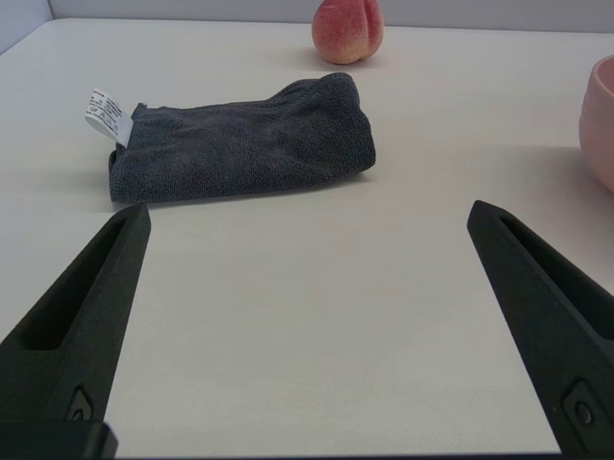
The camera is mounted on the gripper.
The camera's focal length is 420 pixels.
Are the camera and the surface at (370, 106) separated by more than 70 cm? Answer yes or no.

no

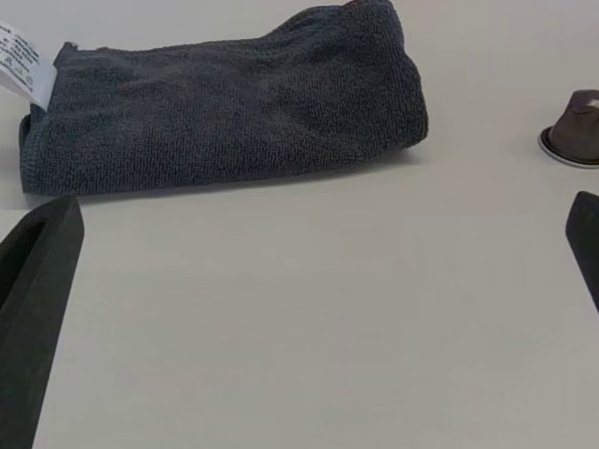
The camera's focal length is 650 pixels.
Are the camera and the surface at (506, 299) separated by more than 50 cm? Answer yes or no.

no

